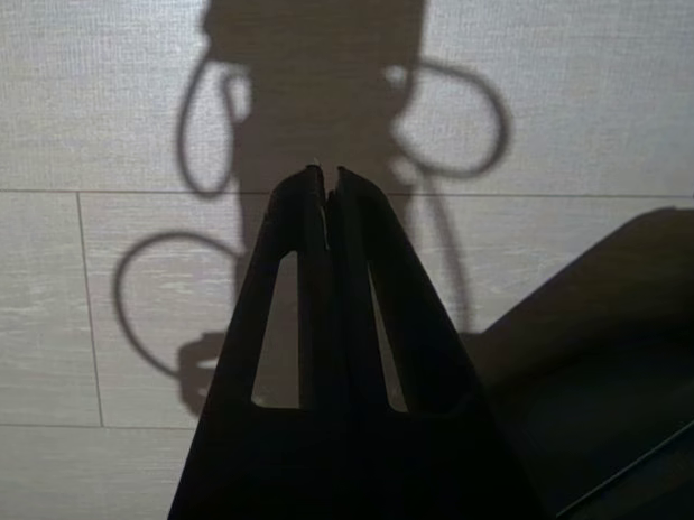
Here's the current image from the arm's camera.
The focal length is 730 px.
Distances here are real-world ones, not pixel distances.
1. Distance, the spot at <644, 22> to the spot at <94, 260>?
They're about 378 millimeters apart.
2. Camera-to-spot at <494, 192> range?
Estimated at 492 millimeters.
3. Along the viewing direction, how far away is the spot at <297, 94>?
Maybe 452 millimeters.
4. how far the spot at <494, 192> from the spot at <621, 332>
It's about 145 millimeters.
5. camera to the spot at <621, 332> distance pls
The depth is 544 millimeters.
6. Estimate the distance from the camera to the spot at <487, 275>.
Estimated at 517 millimeters.
